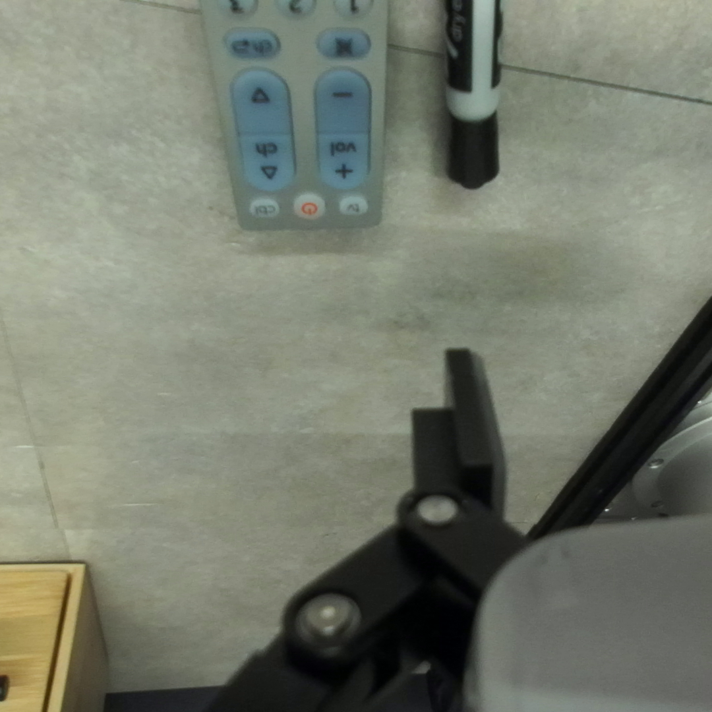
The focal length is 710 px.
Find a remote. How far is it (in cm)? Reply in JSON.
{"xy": [308, 146], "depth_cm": 21.0}
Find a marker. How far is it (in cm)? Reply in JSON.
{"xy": [473, 100], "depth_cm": 21.1}
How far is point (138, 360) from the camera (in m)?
0.304
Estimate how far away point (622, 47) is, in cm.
22.0
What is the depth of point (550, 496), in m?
0.449
